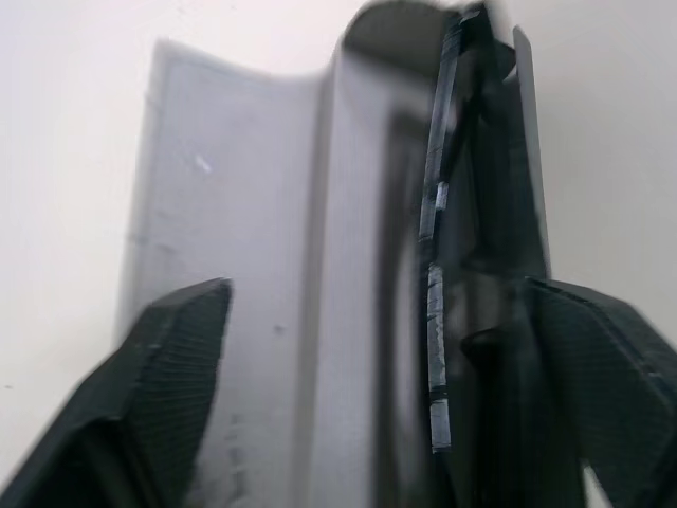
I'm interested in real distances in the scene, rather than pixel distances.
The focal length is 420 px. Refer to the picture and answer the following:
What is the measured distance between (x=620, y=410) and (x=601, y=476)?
0.045ft

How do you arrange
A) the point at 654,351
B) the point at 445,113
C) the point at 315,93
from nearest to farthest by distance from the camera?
the point at 654,351
the point at 445,113
the point at 315,93

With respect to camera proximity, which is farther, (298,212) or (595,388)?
(298,212)

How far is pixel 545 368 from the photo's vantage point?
3.46 inches

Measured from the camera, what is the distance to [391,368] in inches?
4.05

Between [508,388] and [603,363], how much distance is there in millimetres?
23

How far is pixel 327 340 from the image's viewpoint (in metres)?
0.111

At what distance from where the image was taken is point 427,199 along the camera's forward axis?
0.357 ft

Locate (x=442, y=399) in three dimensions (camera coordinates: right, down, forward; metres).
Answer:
(0.024, 0.032, 0.095)

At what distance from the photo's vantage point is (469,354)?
9.7 centimetres

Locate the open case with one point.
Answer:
(264, 265)

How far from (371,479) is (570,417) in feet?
0.153

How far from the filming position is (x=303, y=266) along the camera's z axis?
4.98 inches

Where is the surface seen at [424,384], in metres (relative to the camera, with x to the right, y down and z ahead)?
(0.020, 0.030, 0.098)

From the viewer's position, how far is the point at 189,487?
0.239ft

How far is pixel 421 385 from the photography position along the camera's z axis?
0.323 feet

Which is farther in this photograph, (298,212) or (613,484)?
(298,212)

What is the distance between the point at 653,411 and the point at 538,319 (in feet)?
0.104
